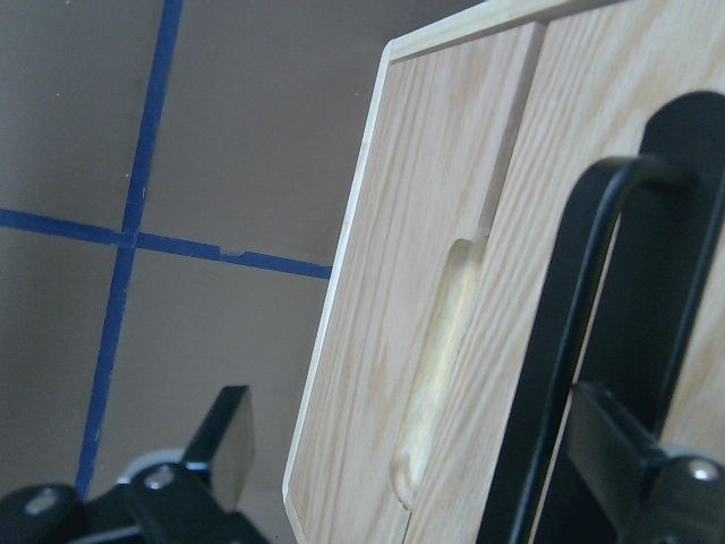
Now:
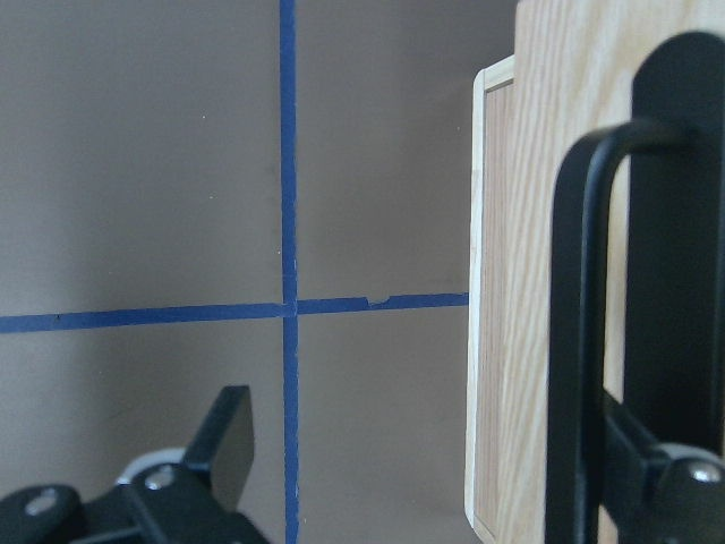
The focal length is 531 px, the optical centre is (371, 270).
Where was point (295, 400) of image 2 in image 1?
[115, 338]
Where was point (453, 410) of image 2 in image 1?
[290, 384]
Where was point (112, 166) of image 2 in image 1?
out of view
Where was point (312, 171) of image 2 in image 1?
[183, 96]
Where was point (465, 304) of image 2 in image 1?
[325, 278]
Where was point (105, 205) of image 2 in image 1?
out of view
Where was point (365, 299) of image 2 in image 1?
[217, 249]
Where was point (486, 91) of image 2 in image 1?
[391, 62]
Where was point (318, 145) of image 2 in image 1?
[197, 70]
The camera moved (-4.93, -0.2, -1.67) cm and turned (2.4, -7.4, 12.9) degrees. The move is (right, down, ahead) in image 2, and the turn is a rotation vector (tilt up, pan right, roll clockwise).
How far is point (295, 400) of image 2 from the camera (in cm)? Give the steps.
In image 1: (115, 338)
Lens distortion: small
Without the rotation = (115, 338) rotated by (-2.4, 7.4, -12.9) degrees = (215, 403)
Parallax in x = 215 − 295 = -80 px
Pixels from centre = 215 − 371 = -156 px
Depth = (focal length × move right − pixels from centre × move ahead) / parallax = (531 × (-4.93) − (-156) × (-1.67)) / (-80) = (-2617.83 − 260.52) / (-80) = -2878.35 / (-80) = 36.0 cm
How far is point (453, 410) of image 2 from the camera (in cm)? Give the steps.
In image 1: (290, 384)
Lens distortion: small
Without the rotation = (290, 384) rotated by (-2.4, 7.4, -12.9) degrees = (388, 414)
Parallax in x = 388 − 453 = -65 px
Pixels from centre = 388 − 371 = 17 px
Depth = (focal length × move right − pixels from centre × move ahead) / parallax = (531 × (-4.93) − 17 × (-1.67)) / (-65) = (-2617.83 − (-28.39)) / (-65) = -2589.44 / (-65) = 39.8 cm
